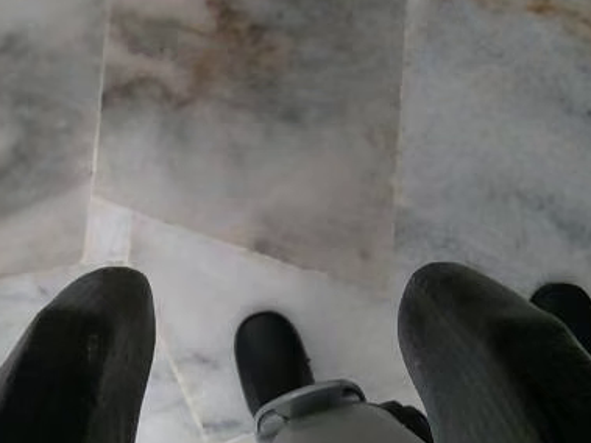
How far away from the viewer does the point at (16, 106) sit?
=> 26.4 inches or so.
depth from camera for the point at (473, 144)
=> The depth is 27.4 inches.
Tell me the distance from the viewpoint to the point at (298, 52).
=> Close to 27.2 inches.
